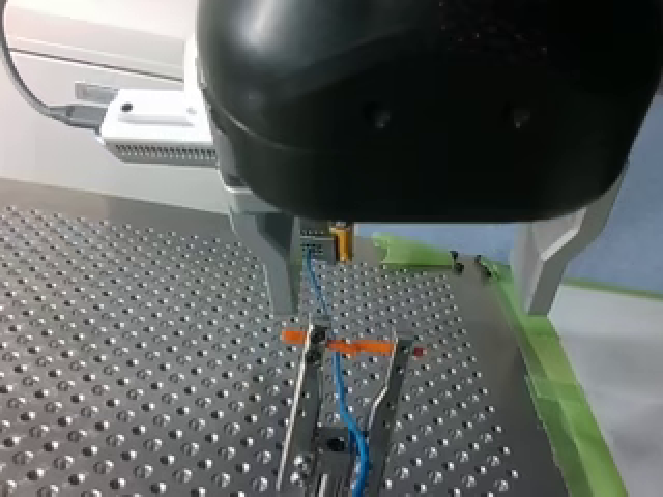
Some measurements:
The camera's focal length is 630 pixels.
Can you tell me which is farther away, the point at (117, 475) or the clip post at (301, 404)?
The point at (117, 475).

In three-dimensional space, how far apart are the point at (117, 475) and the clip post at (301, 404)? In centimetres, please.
About 18.8 centimetres.

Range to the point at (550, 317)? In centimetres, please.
About 57.6 centimetres.

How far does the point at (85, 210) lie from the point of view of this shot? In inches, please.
About 23.8 inches.

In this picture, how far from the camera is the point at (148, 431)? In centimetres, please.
About 35.7 centimetres.

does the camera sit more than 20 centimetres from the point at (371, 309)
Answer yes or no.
Yes.

